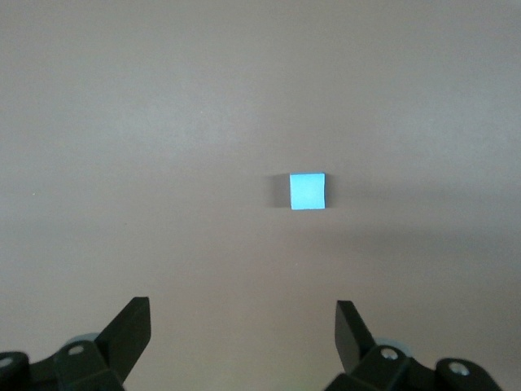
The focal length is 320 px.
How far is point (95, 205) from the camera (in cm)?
63.9
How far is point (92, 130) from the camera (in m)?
0.617
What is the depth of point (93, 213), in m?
0.641
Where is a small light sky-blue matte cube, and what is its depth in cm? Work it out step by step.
Pixel: (306, 186)
Edge pixels: (307, 173), (307, 208)
Apparent size = 208 - 173 = 35 px
Physical size ≈ 6.1 cm
Distance = focal length · physical size / apparent size = 320 · 6.1 / 35 = 55.8 cm
